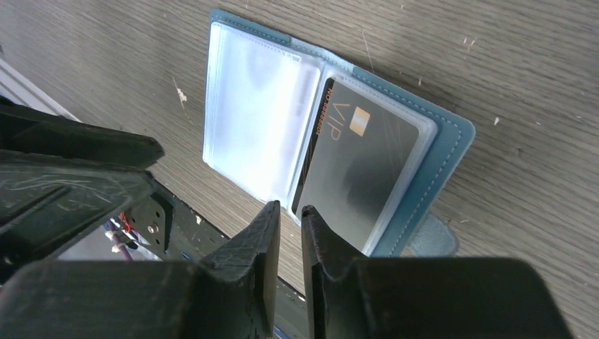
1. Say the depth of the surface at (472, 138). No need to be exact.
~11 centimeters
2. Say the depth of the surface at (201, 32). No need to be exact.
~19 centimeters
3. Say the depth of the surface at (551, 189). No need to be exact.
~12 centimeters
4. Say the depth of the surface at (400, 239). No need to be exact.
~14 centimeters
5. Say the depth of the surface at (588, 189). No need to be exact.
~12 centimeters
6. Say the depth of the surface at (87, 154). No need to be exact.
~17 centimeters
